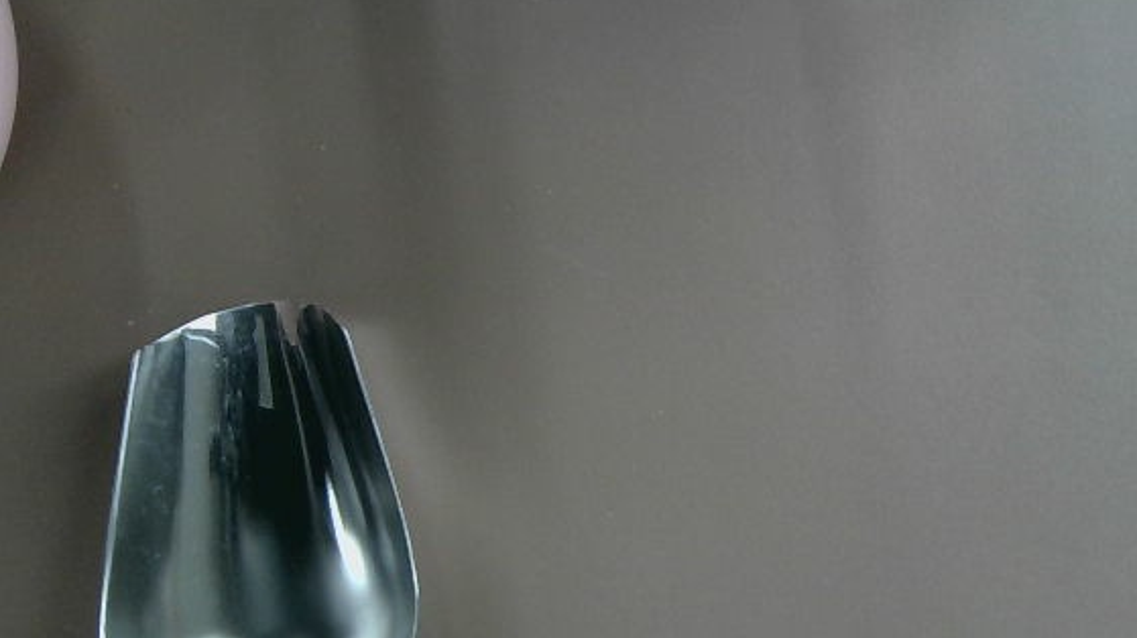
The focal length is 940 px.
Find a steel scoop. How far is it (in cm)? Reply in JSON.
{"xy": [253, 557], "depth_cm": 30.4}
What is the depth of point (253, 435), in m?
0.308
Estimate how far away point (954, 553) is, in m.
0.334
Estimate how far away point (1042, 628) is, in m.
0.335
